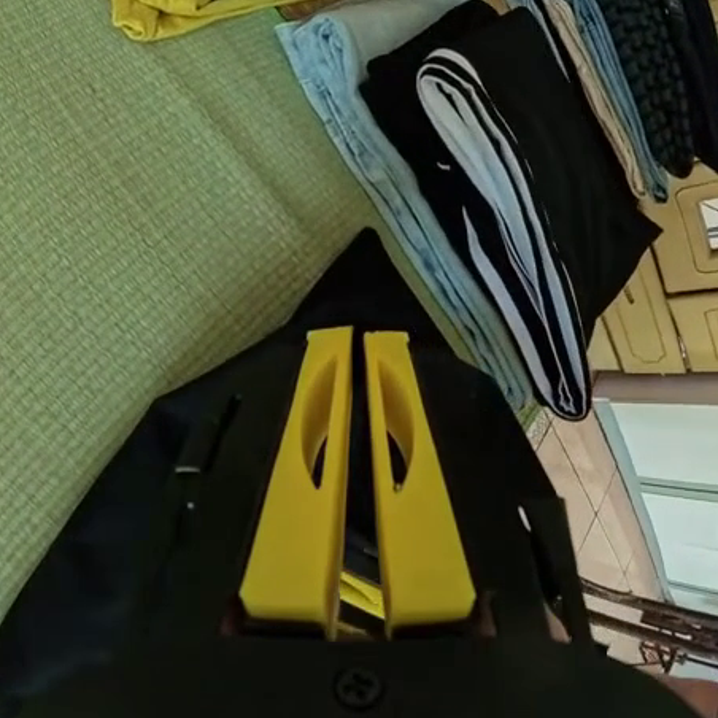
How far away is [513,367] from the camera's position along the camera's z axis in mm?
401

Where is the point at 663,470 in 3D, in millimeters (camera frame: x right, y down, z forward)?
(1266, 469, 1582)

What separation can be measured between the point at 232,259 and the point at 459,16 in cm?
32.3

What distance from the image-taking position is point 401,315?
0.358m

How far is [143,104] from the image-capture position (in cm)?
25.8

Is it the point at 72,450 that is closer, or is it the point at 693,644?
the point at 72,450

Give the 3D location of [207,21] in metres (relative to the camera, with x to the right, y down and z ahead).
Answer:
(-0.116, -0.258, 0.273)

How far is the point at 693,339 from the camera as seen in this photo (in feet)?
3.903

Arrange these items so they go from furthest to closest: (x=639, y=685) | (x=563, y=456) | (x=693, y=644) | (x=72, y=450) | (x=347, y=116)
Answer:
(x=563, y=456), (x=693, y=644), (x=347, y=116), (x=72, y=450), (x=639, y=685)

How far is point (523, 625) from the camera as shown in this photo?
59 millimetres

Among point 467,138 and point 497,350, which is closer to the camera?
point 467,138

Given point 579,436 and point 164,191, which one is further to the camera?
point 579,436

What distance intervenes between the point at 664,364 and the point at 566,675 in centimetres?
166.7

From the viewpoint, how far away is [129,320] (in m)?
0.258

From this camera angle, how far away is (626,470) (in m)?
1.745

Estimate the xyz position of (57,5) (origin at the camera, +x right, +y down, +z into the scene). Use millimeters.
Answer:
(-216, -252, 214)

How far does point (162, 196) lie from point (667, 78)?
63.7cm

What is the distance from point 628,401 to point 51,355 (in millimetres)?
1701

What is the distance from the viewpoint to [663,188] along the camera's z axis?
553 millimetres

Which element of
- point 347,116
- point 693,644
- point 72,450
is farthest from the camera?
point 693,644

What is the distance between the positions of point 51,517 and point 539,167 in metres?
0.431

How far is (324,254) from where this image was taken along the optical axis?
0.337 meters

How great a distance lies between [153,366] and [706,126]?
71.1 centimetres
